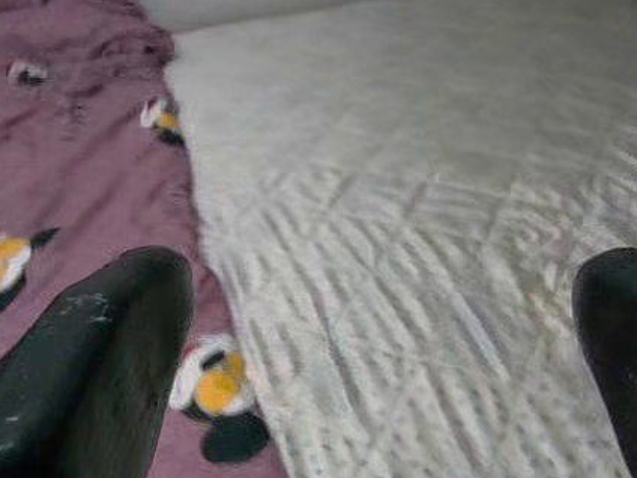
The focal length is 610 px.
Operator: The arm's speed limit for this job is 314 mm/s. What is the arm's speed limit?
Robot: The arm's speed limit is 314 mm/s.
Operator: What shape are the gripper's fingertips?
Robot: The fingertips are rounded.
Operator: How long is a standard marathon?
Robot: About 42.2 kilometres
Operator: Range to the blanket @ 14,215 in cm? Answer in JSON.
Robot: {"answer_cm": 74.5}
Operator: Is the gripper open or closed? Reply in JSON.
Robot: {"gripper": "open"}
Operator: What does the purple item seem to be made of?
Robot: It seems to be made of soft fabric.
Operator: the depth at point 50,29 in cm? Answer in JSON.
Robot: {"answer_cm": 105.8}
